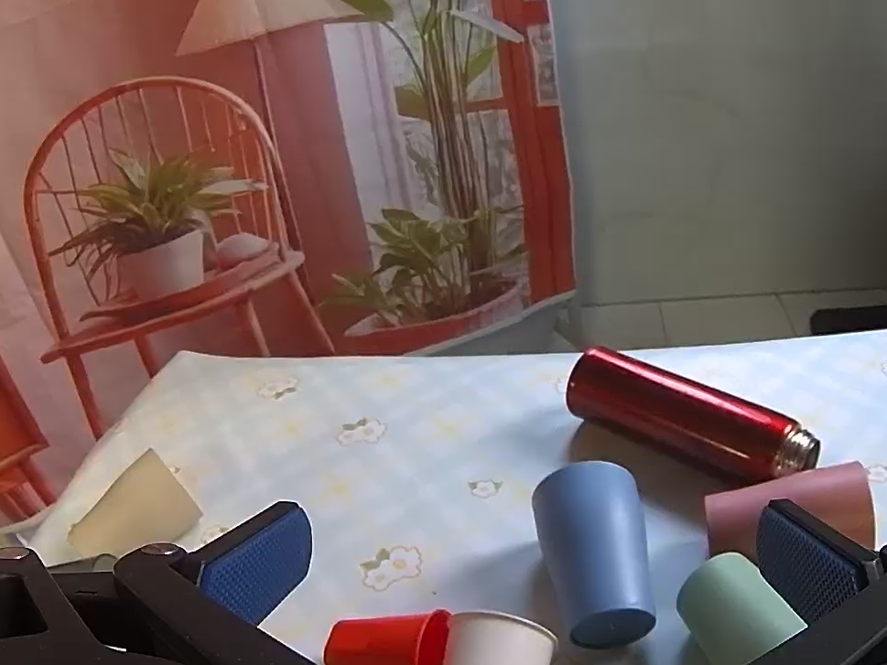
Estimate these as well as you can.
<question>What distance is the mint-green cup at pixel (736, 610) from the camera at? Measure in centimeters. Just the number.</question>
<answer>36.1</answer>
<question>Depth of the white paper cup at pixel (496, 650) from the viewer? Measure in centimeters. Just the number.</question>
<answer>34.9</answer>
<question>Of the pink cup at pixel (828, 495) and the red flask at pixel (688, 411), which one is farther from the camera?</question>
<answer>red flask</answer>
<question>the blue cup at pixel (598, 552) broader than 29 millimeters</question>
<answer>Yes.</answer>
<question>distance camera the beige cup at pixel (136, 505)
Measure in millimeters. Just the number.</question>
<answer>463</answer>
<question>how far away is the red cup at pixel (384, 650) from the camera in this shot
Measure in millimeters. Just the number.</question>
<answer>354</answer>
